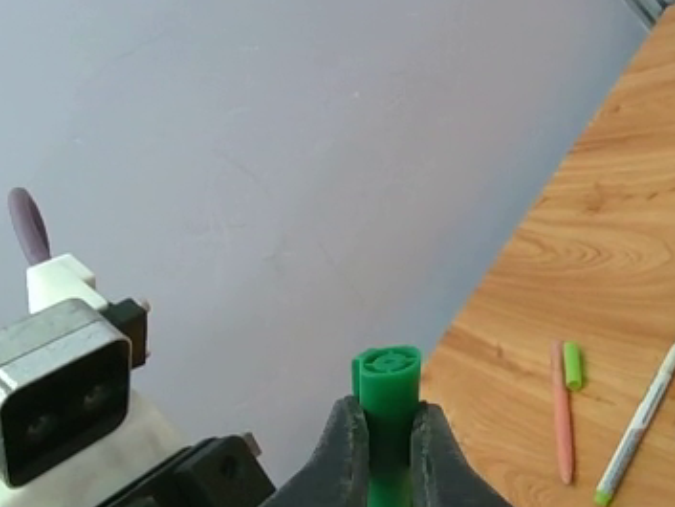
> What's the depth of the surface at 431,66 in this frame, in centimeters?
About 80.8 cm.
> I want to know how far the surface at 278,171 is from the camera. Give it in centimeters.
About 76.7 cm.
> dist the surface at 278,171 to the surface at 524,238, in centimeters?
About 26.1 cm.
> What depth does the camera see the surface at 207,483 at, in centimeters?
About 22.3 cm.
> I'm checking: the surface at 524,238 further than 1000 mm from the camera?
No.
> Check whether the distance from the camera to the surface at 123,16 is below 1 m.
Yes.
